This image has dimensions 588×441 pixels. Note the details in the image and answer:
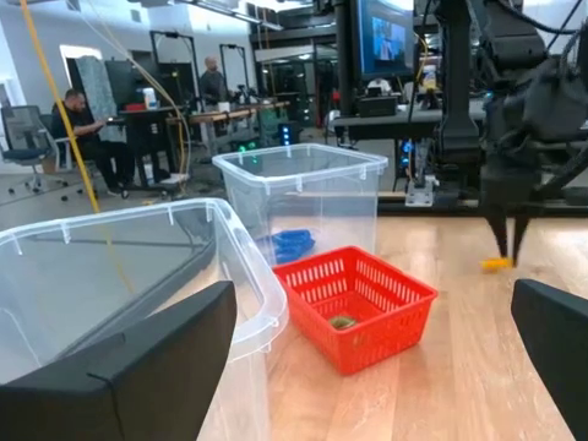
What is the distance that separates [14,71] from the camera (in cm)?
422.0

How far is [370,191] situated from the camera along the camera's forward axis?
1.631 ft

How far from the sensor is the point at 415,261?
1.761ft

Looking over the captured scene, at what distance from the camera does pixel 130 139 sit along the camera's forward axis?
3.58 meters

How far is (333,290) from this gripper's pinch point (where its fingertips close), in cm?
35.1

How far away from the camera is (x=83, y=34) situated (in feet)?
13.86

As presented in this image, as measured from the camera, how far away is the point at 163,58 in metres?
4.27

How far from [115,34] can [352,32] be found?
159.08 inches

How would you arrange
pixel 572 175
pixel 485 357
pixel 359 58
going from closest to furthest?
pixel 485 357
pixel 572 175
pixel 359 58

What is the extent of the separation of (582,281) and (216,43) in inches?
189.51

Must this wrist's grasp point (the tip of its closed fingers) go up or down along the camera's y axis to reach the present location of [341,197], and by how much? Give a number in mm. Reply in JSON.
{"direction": "up", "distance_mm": 48}

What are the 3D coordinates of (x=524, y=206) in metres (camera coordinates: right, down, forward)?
(0.266, -0.016, 0.431)

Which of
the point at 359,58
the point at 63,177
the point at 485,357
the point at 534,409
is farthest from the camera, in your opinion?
the point at 63,177

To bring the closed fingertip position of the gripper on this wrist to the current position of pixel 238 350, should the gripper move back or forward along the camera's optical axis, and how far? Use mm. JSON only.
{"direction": "forward", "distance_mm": 76}

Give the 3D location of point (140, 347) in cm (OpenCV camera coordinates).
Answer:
(-2.7, 2.2, 7.2)

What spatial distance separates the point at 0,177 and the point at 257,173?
17.023 ft

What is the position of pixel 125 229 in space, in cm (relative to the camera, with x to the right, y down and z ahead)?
(-14.8, 0.8, 36.7)

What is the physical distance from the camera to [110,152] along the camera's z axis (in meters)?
3.71

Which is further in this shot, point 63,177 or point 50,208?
point 63,177

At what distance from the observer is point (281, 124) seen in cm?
427.3

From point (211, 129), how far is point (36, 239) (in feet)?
11.06

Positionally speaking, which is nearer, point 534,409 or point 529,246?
point 534,409

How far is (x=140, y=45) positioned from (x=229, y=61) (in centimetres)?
92.0

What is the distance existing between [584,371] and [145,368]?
0.08 meters

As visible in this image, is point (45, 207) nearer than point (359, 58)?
No

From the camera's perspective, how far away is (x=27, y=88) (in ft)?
13.99

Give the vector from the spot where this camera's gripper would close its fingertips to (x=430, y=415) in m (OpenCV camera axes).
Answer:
(0.081, 0.126, 0.177)
